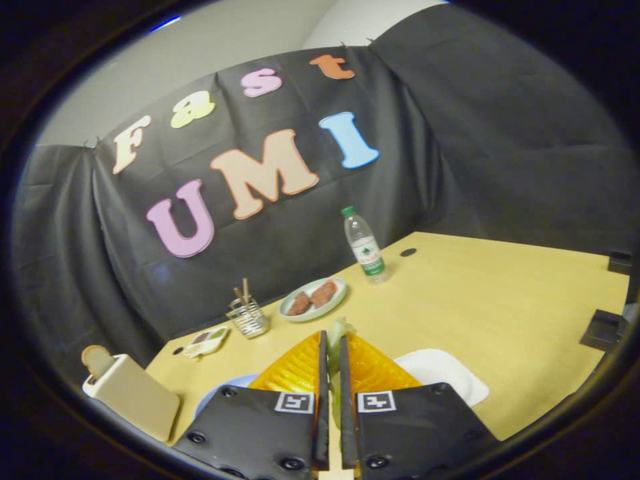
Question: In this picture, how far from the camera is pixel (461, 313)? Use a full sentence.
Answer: From the lens, pixel (461, 313) is about 0.301 metres away.

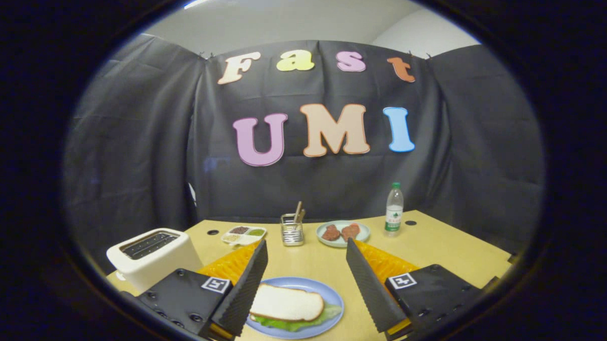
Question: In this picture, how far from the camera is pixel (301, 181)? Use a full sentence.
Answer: From the lens, pixel (301, 181) is about 0.928 metres away.

